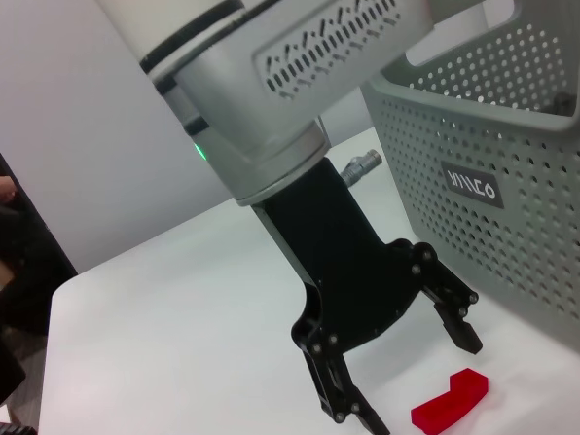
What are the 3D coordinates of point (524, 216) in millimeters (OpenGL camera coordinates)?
(124, 1, -314)

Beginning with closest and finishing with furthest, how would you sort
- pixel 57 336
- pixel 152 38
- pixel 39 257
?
1. pixel 152 38
2. pixel 57 336
3. pixel 39 257

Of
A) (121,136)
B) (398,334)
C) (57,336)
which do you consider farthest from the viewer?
(121,136)

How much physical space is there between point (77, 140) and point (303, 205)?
559 mm

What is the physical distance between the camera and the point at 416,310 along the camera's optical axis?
430 mm

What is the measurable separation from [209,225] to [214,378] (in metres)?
0.291

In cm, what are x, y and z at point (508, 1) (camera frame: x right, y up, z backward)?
(28.7, 28.4, -78.0)

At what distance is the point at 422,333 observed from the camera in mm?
407

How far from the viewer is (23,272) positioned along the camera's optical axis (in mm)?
2128

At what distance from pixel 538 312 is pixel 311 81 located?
20.8 cm

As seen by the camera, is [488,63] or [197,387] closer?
[197,387]

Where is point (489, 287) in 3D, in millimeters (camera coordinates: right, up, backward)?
(135, -47, -398)

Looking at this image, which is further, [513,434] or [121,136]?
[121,136]

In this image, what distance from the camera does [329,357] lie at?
0.999 ft

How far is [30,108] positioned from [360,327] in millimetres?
586

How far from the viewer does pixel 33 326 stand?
2213 millimetres

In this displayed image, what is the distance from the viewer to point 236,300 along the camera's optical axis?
543 millimetres

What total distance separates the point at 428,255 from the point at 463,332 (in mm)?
63

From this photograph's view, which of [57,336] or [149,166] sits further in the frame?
[149,166]

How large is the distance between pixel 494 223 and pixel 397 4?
0.154 metres

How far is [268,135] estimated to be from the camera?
25.2cm

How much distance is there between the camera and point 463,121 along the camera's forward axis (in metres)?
0.318

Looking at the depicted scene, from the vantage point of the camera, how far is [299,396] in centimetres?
40.1
